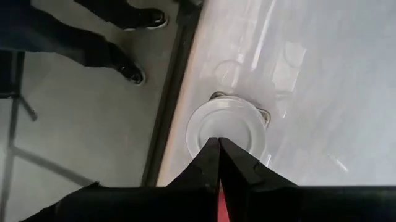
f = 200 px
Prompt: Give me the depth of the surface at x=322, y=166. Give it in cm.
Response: about 19.4 cm

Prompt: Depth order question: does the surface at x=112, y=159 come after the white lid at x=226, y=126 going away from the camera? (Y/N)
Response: Y

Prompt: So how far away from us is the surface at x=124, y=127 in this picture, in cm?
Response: about 117.9 cm

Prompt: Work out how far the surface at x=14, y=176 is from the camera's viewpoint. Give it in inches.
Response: about 59.1 in

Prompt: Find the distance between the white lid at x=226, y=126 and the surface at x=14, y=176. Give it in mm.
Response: about 2045 mm

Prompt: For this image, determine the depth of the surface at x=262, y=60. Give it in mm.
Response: about 199 mm

